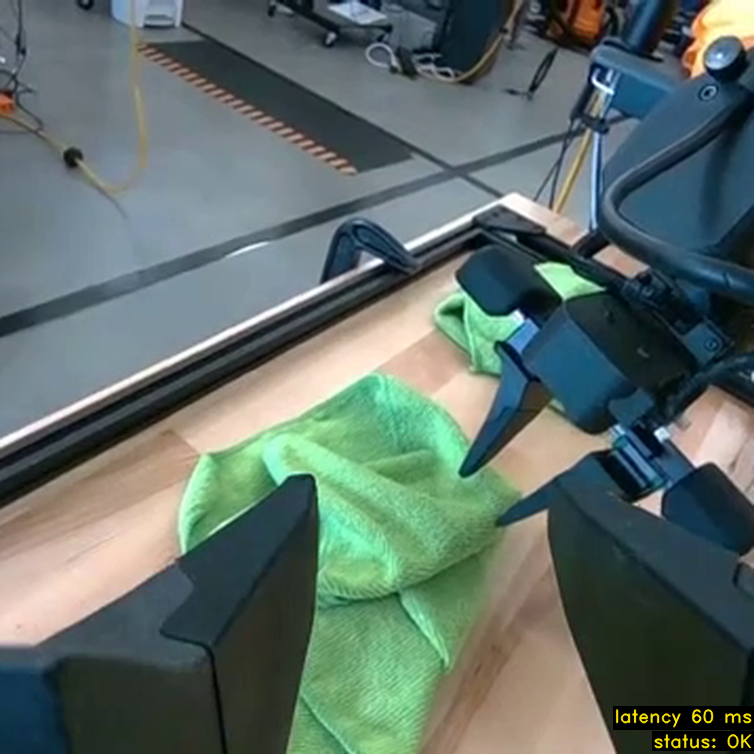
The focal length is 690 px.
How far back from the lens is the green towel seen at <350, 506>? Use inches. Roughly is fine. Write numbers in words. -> fourteen inches
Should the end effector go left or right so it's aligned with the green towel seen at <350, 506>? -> left
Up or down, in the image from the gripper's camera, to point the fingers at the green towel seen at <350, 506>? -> down
